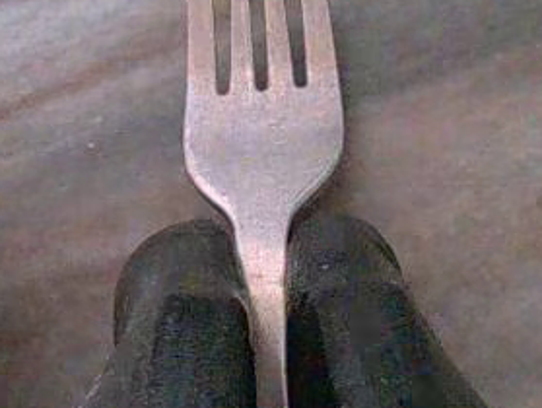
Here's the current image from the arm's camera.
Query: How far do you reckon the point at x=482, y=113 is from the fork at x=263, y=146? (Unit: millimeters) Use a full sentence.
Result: The Euclidean distance from the point at x=482, y=113 to the fork at x=263, y=146 measures 30 millimeters.
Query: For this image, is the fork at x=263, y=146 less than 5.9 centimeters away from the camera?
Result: No.
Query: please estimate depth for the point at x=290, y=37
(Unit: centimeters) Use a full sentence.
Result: The estimated depth of the point at x=290, y=37 from the camera is 12.9 centimeters.
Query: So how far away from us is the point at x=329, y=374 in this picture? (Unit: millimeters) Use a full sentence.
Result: The camera sees the point at x=329, y=374 at a depth of 74 millimeters.
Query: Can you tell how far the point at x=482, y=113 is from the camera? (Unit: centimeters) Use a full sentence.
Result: The point at x=482, y=113 lies at roughly 10.9 centimeters from the camera.
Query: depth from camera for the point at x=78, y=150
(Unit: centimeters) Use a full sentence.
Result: The point at x=78, y=150 sits 12.5 centimeters from the camera.
